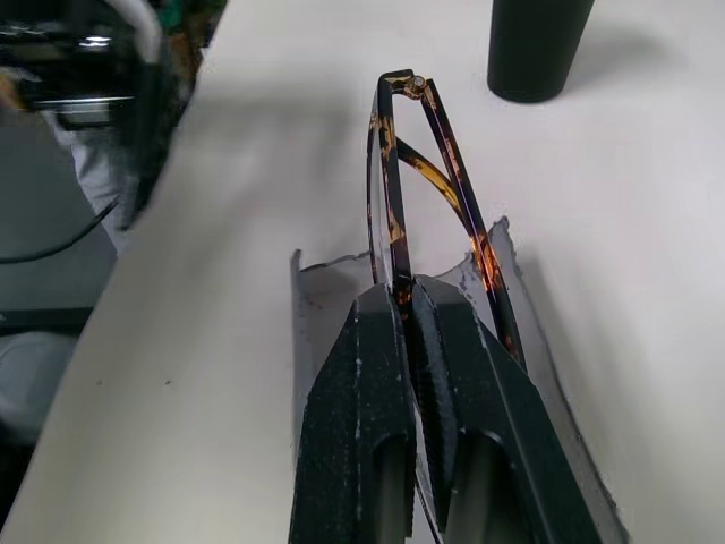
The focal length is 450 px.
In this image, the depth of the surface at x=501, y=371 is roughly 66mm.
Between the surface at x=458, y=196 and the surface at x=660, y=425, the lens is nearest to the surface at x=458, y=196.
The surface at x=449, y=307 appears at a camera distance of 76mm.
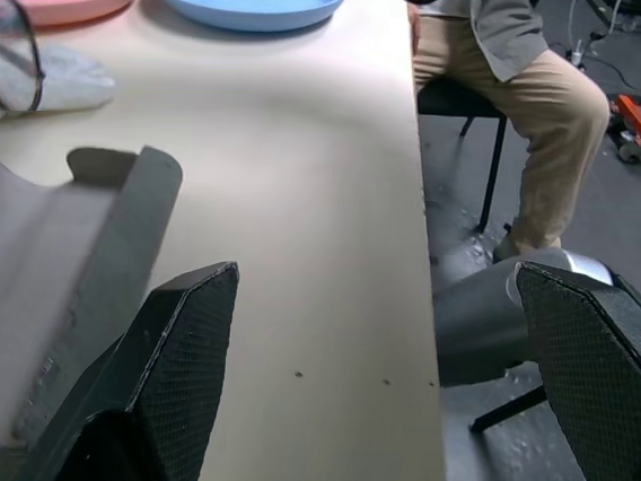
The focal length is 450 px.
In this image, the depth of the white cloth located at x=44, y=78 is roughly 295mm.
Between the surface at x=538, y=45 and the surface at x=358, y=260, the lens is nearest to the surface at x=358, y=260.
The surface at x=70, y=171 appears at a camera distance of 245mm.
